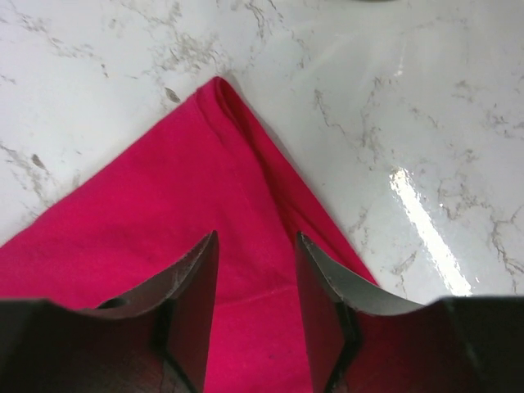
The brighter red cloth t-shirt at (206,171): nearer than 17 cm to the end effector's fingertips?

Yes

